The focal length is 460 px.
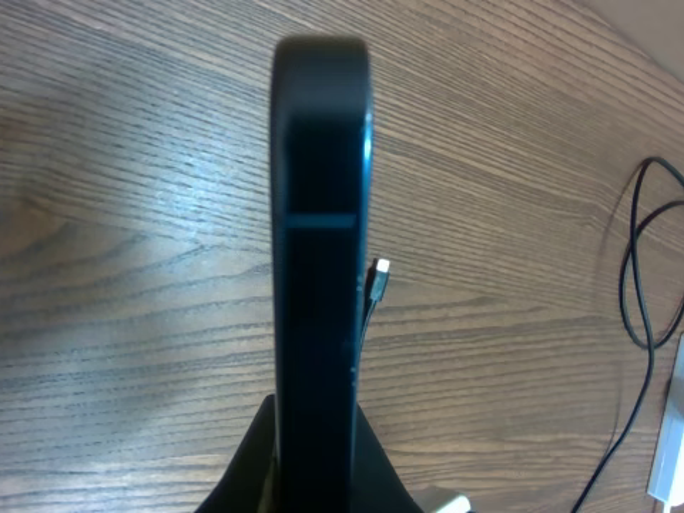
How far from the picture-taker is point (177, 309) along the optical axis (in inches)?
9.63

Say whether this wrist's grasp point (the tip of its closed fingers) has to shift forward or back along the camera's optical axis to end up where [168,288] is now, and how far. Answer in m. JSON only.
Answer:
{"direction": "forward", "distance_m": 0.146}

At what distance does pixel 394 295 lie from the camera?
1.060ft

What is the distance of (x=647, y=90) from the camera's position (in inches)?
18.12

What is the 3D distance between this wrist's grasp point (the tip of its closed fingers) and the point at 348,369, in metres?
0.044

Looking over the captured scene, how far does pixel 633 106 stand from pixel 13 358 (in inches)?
20.87

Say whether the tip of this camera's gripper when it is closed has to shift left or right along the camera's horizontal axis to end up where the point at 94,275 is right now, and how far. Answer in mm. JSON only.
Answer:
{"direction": "left", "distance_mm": 116}

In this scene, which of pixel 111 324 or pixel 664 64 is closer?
pixel 111 324

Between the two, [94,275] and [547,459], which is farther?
[547,459]

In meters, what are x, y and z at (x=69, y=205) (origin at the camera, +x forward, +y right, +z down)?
(0.211, -0.128, -0.024)

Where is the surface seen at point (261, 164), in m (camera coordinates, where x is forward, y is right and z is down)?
(0.260, -0.046, -0.052)

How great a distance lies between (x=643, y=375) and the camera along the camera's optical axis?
0.531 m

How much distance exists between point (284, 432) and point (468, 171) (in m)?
0.314

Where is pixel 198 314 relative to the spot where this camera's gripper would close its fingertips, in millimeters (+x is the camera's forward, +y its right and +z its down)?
(156, -74, -2)

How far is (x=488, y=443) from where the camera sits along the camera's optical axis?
401 mm

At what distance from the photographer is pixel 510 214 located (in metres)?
0.377

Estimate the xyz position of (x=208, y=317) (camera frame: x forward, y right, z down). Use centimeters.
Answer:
(25.4, -7.4, 3.4)

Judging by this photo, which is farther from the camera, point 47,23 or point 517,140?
point 517,140

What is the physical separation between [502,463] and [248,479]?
16.34 inches

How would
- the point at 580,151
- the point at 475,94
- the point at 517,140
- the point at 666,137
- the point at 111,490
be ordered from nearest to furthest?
the point at 111,490 → the point at 475,94 → the point at 517,140 → the point at 580,151 → the point at 666,137

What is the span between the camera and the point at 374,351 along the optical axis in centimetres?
32.0

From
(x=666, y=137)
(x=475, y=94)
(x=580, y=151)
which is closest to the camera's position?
(x=475, y=94)

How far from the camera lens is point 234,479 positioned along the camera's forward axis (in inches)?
2.45

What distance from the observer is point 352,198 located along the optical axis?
4.9 centimetres

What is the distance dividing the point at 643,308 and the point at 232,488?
54.3 centimetres

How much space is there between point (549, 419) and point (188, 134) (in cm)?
40.7

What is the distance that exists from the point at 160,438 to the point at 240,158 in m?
0.159
